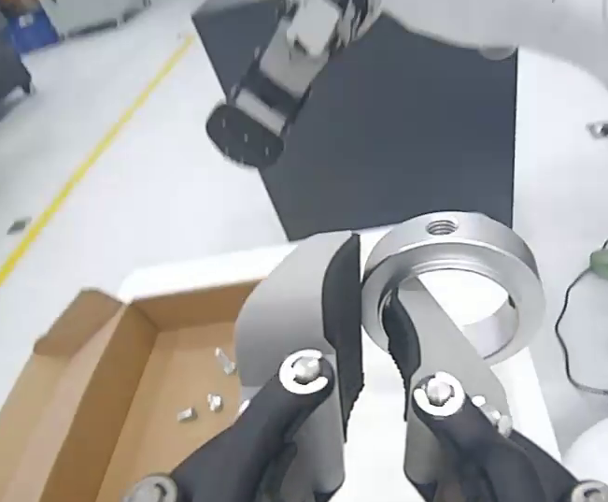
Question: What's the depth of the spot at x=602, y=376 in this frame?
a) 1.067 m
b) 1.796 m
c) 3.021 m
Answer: a

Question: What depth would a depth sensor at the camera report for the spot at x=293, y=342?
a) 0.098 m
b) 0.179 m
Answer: a

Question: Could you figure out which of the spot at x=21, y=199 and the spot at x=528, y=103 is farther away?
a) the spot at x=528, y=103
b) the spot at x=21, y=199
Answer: b

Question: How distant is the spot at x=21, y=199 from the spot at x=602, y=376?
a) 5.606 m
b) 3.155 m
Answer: b

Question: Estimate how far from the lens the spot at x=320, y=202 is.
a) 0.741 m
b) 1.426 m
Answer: b

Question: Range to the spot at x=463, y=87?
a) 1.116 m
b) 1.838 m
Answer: a

